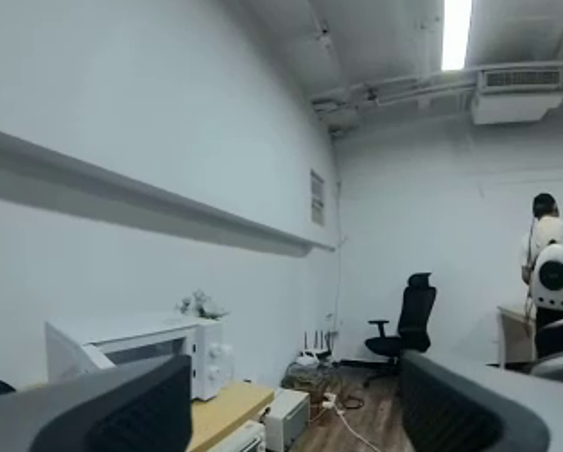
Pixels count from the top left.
### Is the surface at (312, 72) nearer than 10ft to the camera or not? Yes or no?
Yes.

### I'm trying to figure out if the surface at (393, 165) or the surface at (320, 63) is closer to the camera. Which?
The surface at (320, 63).

### How far away does the surface at (497, 332) sit from the point where this was shot, in feet?
About 8.0ft.

